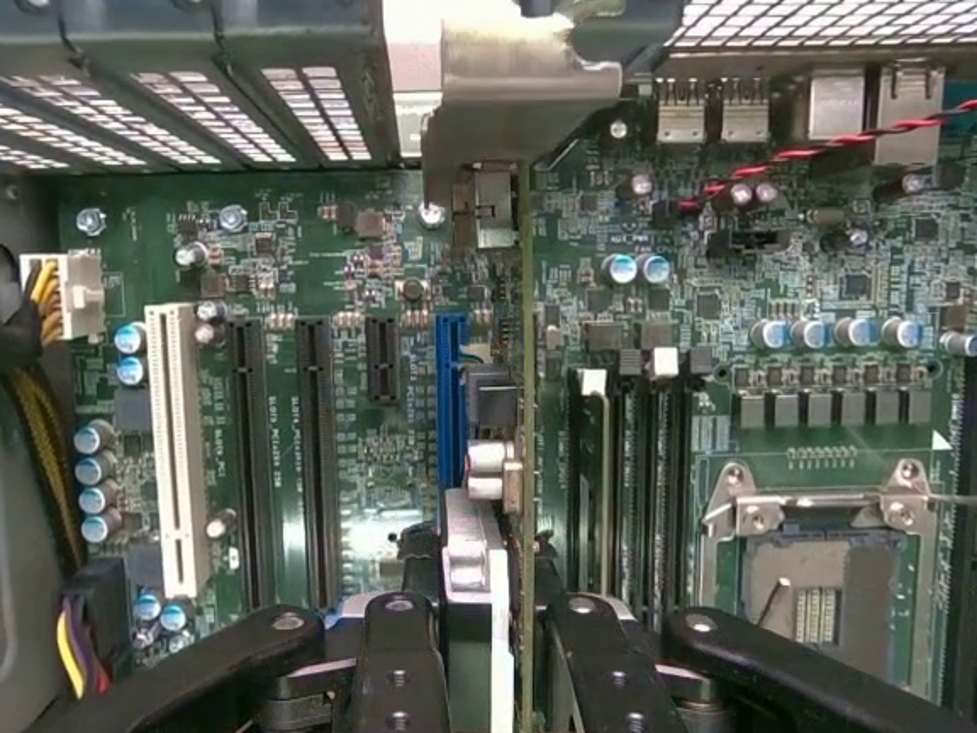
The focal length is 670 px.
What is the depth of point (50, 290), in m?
0.17
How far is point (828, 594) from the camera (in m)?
0.21
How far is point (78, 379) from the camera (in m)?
0.20
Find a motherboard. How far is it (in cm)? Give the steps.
Location: (736, 399)
Edges: (79, 414), (959, 419)
Span in the image = √((959 - 79)² + (419 - 414)²) = 880 px
True span ≈ 27.4 cm
Depth = focal length · true span / span in the image = 670 · 27.4 / 880 = 20.9 cm
